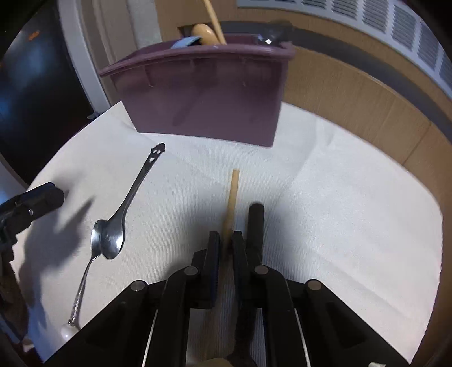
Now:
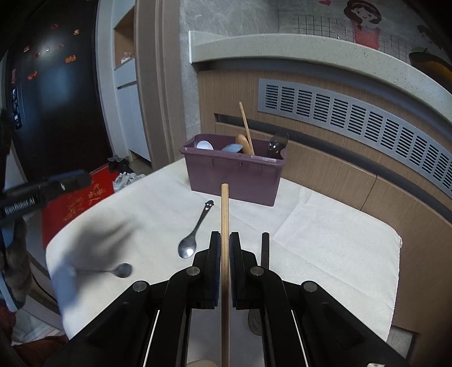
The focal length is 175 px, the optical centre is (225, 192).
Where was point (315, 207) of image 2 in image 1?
[343, 153]
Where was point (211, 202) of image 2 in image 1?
[161, 146]
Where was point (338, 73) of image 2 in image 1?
out of view
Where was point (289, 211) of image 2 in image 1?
[301, 157]
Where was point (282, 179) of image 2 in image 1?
[284, 104]
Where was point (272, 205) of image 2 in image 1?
[269, 145]
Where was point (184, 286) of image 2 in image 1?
on the gripper
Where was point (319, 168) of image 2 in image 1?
[345, 90]
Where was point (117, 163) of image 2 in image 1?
hidden
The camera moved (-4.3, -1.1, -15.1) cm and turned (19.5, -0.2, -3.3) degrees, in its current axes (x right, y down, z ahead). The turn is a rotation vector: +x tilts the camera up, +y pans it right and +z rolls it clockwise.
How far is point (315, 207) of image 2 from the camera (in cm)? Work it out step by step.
Match in image 1: (343, 153)
Lens distortion: too large to triangulate
Estimated depth ≈ 32.5 cm
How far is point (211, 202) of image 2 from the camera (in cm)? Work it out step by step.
Match in image 1: (161, 146)
Lens distortion: too large to triangulate
Estimated depth ≈ 34.4 cm
